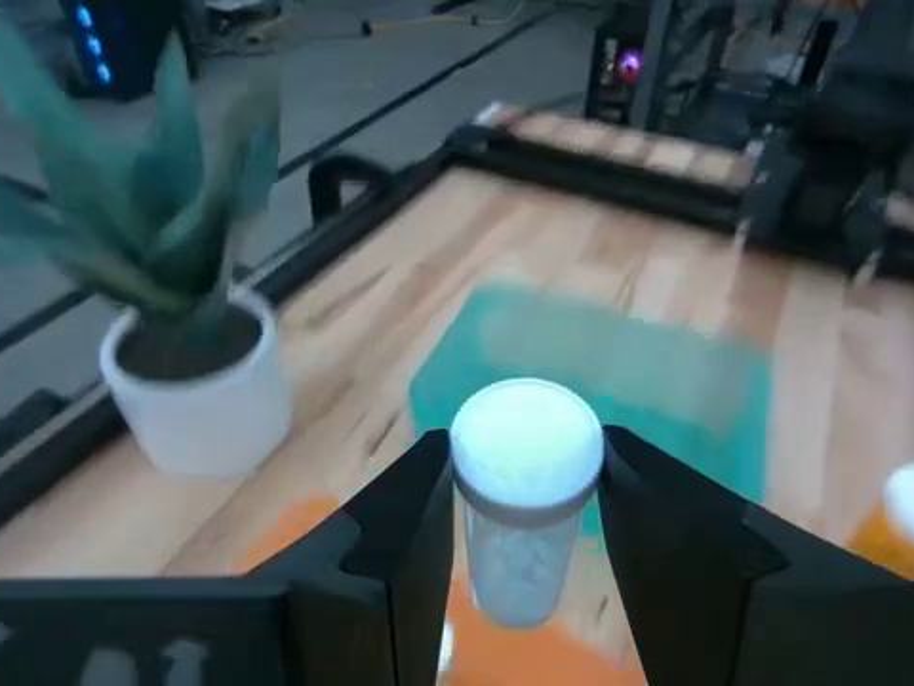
How wide must the gripper open to fit around the bottle at pixel column 526, row 435, in cm? Roughly 2.0 centimeters.
What depth would a depth sensor at the camera report for the bottle at pixel column 526, row 435, in cm? Around 10.2 centimeters.
